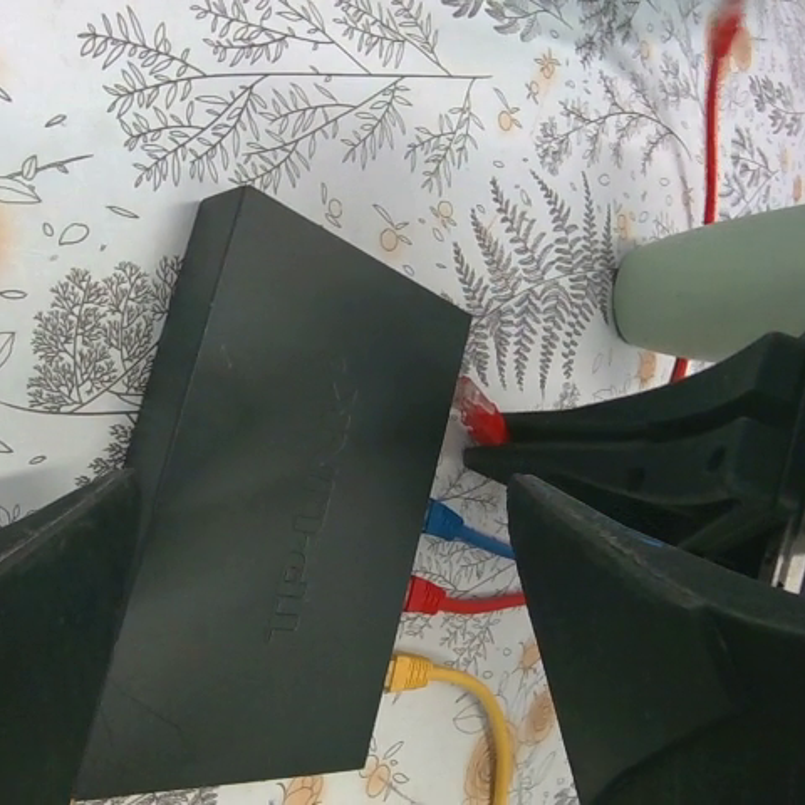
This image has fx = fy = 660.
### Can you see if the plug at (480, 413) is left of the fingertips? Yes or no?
No.

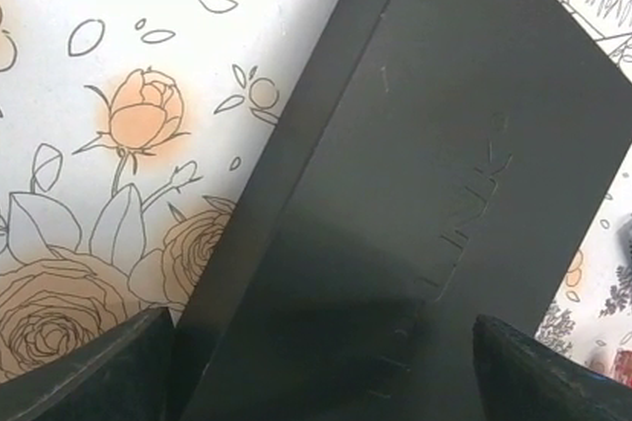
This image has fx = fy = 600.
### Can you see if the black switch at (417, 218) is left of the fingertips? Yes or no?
No.

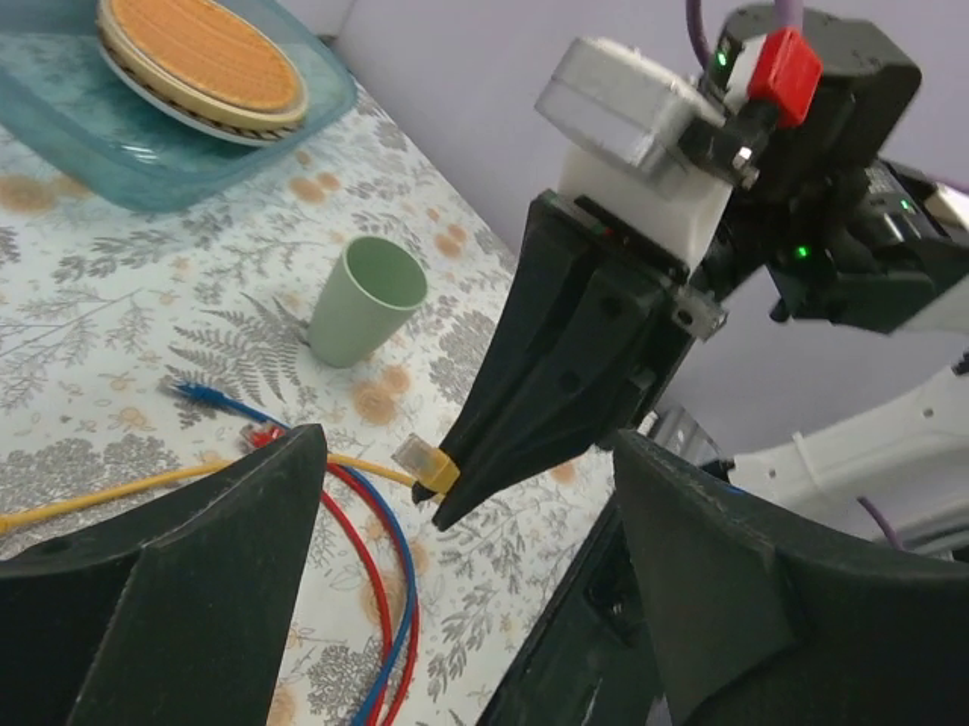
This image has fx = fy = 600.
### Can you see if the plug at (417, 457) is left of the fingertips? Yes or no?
Yes.

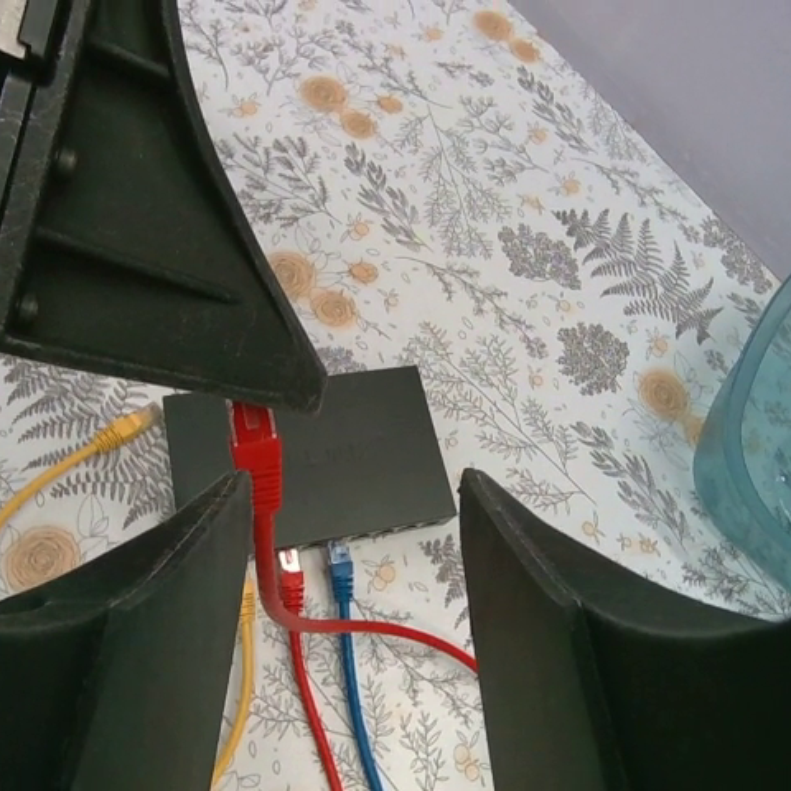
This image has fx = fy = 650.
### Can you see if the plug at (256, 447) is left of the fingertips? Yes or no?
Yes.

